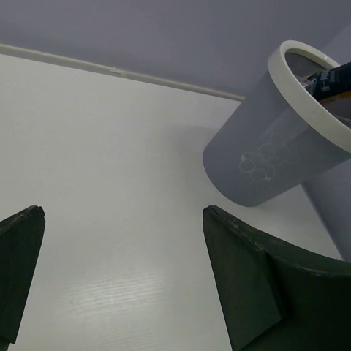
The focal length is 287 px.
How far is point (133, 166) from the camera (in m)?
0.579
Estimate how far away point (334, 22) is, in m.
0.755
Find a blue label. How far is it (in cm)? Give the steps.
Pixel: (338, 79)
Edge pixels: (335, 68), (345, 96)
Size in the image = sqrt((345 - 335)**2 + (96 - 68)**2) = 30 px
Real size ~ 4.8 cm
Distance = focal length * real size / size in the image = 287 * 4.8 / 30 = 45.9 cm
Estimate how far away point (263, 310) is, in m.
0.081
